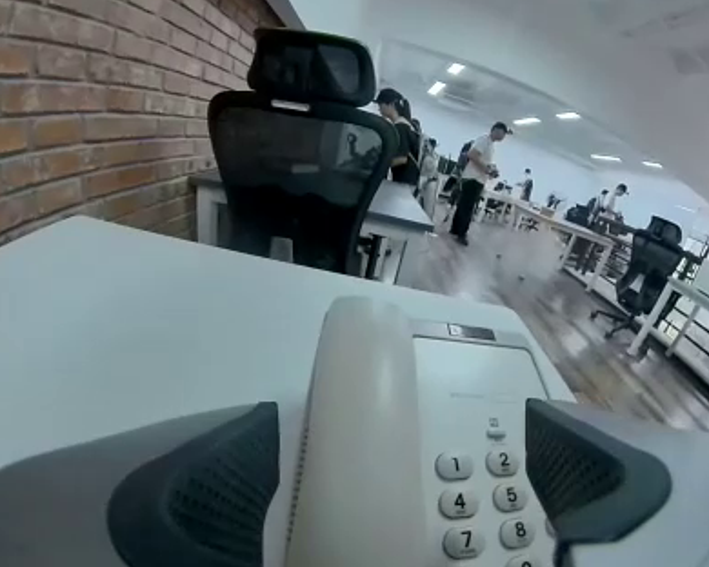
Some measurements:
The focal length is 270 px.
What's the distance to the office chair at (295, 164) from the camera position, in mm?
I'd estimate 689 millimeters.
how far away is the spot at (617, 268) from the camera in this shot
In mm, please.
Maybe 2734 millimeters.
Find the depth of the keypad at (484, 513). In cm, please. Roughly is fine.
About 10 centimeters.
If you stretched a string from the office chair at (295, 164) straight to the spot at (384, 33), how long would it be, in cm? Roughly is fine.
It comes to 268 centimeters.
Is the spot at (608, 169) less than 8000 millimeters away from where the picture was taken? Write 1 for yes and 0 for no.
1
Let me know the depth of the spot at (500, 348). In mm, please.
I'd say 183 millimeters.
